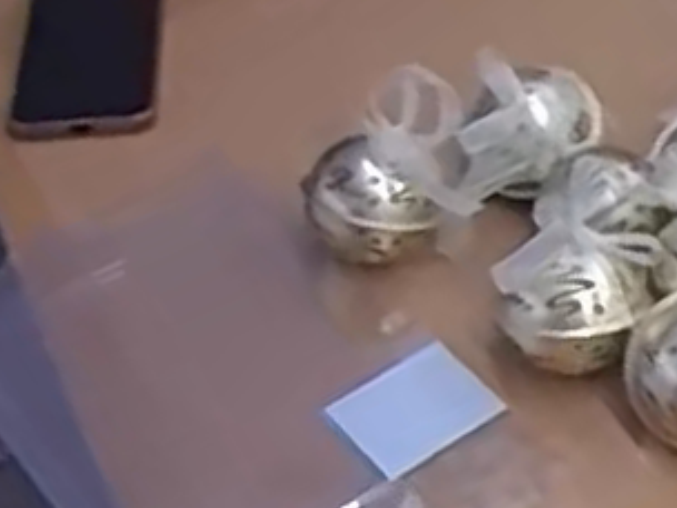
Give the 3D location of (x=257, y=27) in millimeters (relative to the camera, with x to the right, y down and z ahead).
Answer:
(-45, -124, 800)

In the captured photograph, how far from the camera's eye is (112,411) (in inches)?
25.03

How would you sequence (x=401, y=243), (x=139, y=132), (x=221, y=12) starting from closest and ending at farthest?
(x=401, y=243) < (x=139, y=132) < (x=221, y=12)

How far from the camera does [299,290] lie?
0.652 m

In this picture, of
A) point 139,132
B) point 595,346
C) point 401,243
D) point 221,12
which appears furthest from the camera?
point 221,12

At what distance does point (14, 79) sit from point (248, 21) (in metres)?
0.130

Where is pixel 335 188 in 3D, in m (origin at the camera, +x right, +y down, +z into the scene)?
(-0.001, -0.027, 0.603)

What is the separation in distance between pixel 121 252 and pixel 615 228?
0.703 ft

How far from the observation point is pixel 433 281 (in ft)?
2.091

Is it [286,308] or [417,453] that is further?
[286,308]

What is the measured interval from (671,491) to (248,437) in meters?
0.195

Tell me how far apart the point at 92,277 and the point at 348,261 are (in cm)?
11.3

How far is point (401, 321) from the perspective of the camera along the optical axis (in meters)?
0.646

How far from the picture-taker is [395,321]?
0.646 meters

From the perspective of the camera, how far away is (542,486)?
539mm

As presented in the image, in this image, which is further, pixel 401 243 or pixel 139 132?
pixel 139 132

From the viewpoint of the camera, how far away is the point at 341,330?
0.653 m

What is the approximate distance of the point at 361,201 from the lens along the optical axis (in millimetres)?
602

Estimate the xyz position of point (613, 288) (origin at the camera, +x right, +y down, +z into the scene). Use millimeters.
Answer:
(105, 13, 549)

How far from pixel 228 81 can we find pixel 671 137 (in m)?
0.267

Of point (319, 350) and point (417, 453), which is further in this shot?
point (319, 350)

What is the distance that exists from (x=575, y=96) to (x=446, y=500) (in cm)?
19.2

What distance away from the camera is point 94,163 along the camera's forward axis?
28.64 inches
